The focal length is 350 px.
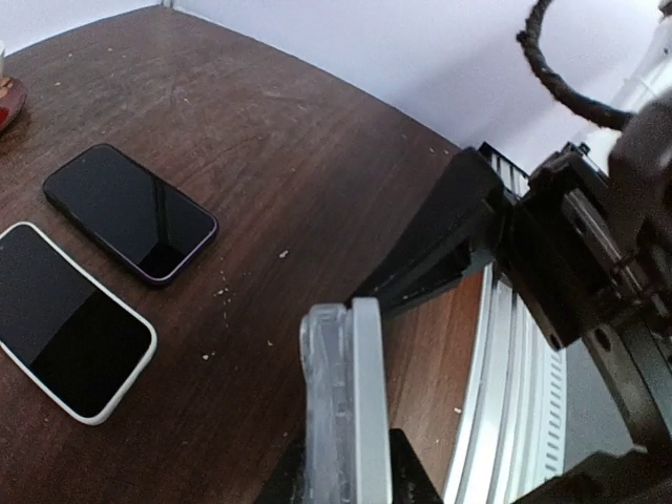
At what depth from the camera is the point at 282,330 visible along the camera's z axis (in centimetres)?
23.9

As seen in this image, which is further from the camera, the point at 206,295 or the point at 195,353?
the point at 206,295

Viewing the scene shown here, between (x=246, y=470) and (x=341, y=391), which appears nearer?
(x=341, y=391)

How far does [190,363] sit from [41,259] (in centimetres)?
12.9

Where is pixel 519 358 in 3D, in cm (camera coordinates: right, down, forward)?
(17.0, 9.3, 31.0)

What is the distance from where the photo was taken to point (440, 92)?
530 mm

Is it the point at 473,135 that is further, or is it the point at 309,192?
the point at 473,135

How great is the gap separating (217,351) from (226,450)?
6.4cm

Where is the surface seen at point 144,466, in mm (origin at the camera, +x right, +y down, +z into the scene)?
(-112, 113, 153)

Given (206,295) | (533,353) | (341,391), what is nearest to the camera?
(341,391)

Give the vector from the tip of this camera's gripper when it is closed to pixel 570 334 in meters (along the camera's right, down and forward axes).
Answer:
(0.085, -0.026, 0.022)

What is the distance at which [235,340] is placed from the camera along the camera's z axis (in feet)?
0.723

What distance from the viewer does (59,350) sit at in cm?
15.8

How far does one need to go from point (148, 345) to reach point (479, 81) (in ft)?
1.866

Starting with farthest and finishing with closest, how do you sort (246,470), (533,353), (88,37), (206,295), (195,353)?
(88,37) > (533,353) > (206,295) > (195,353) > (246,470)

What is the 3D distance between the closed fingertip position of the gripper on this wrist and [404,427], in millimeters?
154

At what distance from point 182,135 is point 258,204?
11.6 cm

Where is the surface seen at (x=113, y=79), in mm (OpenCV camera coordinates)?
(-280, -222, 326)

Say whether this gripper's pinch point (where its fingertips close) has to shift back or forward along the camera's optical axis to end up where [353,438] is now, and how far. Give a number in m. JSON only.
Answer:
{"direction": "back", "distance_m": 0.023}

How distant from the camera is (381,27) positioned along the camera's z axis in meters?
0.491

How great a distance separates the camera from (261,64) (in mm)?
458

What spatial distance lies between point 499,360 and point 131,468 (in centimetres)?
29.9

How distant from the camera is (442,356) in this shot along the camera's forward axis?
0.276 metres

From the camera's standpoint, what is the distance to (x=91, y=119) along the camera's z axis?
0.278 m

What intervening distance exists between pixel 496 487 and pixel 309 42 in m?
0.684

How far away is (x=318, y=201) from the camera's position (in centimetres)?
32.8

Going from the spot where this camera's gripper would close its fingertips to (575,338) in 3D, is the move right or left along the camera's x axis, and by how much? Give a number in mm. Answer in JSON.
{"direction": "right", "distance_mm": 87}
